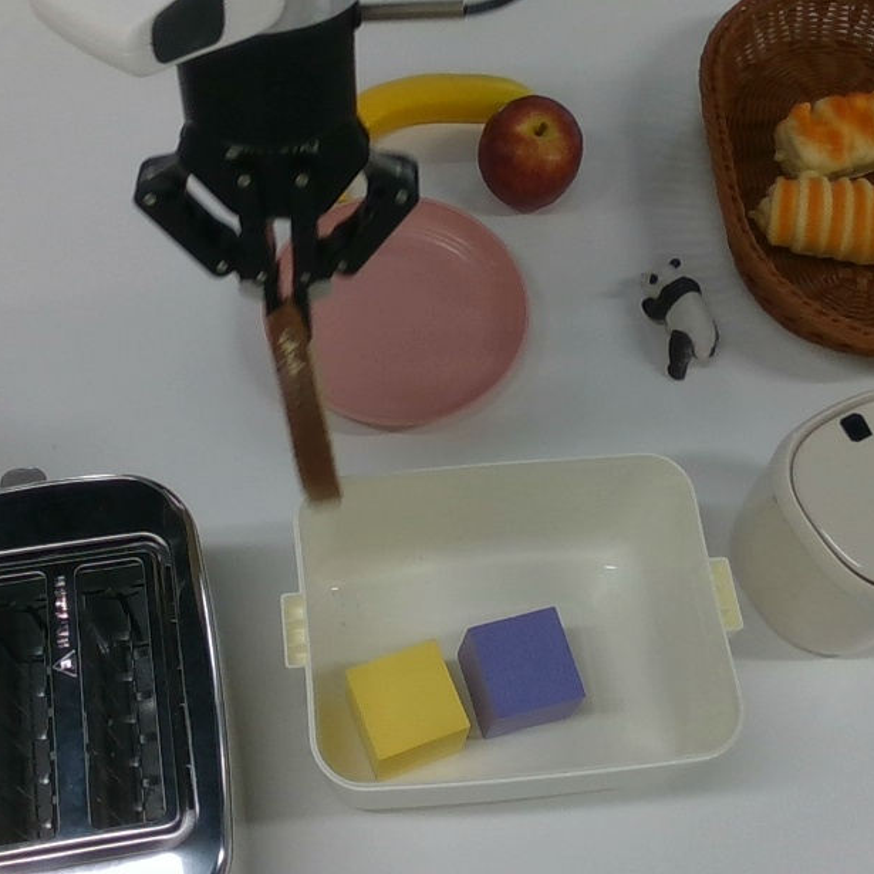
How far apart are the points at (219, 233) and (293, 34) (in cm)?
12.8
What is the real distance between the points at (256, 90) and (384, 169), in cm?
8.4
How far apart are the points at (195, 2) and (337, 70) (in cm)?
7.9
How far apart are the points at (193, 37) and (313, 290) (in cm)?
17.5
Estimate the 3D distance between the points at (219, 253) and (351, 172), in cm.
7.6
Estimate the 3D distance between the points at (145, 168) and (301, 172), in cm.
7.9
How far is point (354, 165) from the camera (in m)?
0.555
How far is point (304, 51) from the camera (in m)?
0.492
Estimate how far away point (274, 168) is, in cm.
55.6
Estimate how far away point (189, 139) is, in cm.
54.8
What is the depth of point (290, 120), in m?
0.510
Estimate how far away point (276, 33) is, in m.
0.502
